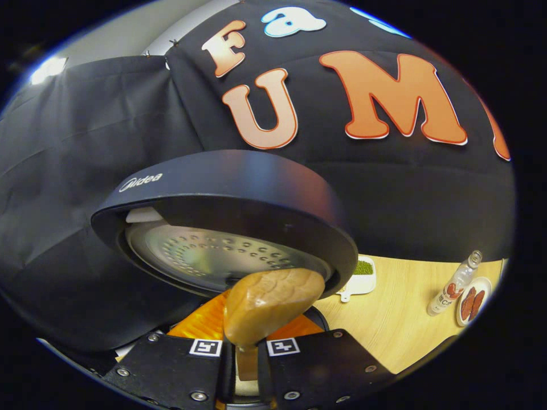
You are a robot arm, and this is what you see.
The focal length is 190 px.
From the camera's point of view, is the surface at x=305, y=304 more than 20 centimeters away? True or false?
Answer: False.
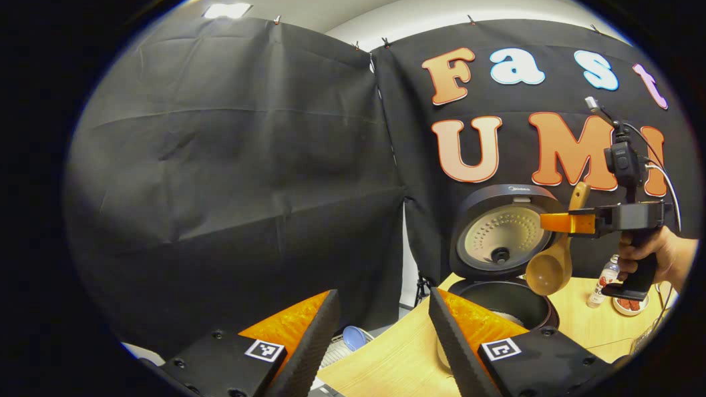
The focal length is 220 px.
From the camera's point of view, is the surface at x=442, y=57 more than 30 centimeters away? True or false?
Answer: True.
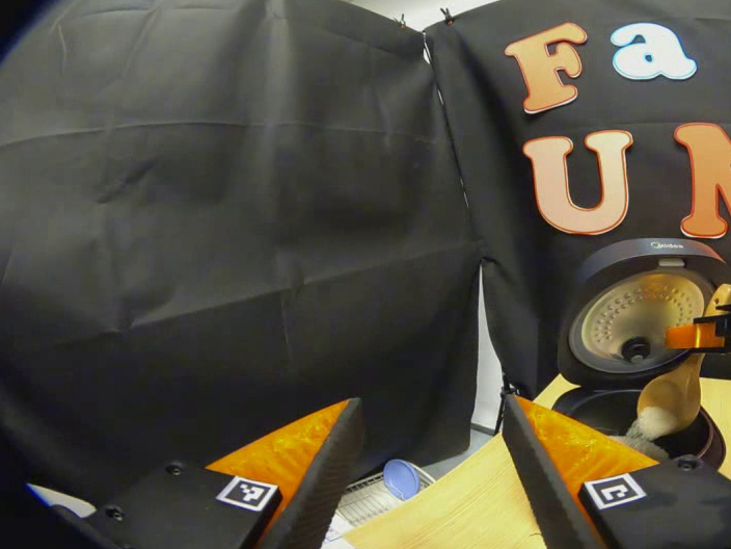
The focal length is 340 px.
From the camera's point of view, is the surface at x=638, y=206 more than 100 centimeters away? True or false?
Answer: False.
